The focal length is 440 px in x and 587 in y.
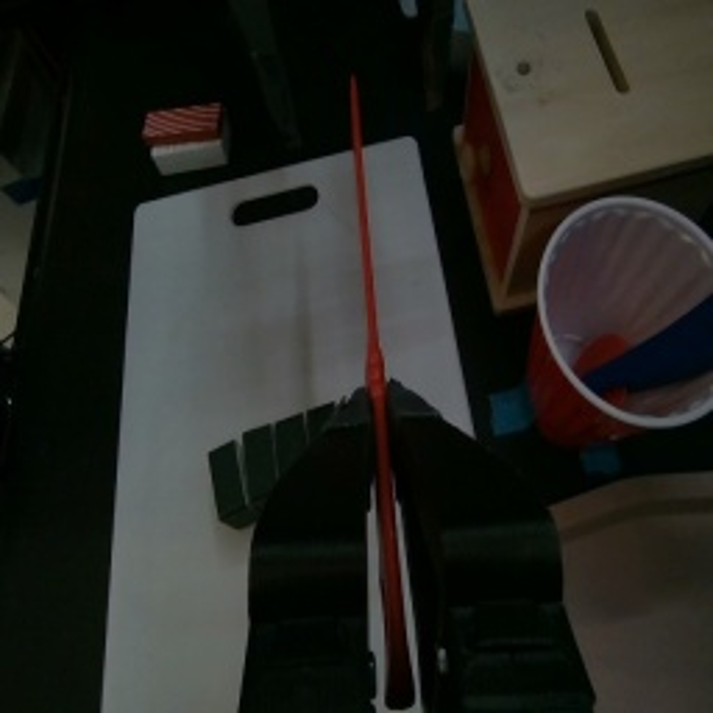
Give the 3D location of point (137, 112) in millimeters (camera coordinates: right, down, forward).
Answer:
(-252, -208, 491)

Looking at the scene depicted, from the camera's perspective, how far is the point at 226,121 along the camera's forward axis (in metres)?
0.443

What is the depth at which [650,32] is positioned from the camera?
0.948 feet

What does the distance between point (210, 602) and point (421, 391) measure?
193 mm

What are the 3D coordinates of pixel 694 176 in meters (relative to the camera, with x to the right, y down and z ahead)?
(0.209, -0.084, 0.268)

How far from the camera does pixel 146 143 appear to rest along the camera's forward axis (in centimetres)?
43.2

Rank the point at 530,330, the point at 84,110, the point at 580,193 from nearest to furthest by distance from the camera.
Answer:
the point at 580,193, the point at 530,330, the point at 84,110

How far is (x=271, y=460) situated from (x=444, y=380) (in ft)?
0.457

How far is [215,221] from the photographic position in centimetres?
42.3

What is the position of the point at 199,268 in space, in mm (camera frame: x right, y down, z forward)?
(-150, -62, 405)

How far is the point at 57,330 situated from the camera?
401 mm

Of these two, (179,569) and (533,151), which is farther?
(179,569)

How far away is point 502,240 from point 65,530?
37.4 cm

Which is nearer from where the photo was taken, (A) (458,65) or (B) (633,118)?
(B) (633,118)

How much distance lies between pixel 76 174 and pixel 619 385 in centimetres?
53.5

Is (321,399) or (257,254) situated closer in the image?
(321,399)

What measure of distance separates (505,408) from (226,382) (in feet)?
0.734

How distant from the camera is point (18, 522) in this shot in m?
0.341

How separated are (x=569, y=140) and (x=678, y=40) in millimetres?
99

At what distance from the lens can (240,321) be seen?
14.99 inches

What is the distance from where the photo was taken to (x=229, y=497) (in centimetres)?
29.9

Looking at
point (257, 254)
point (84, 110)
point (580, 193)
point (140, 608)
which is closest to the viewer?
point (580, 193)

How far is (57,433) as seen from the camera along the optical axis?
0.364 metres
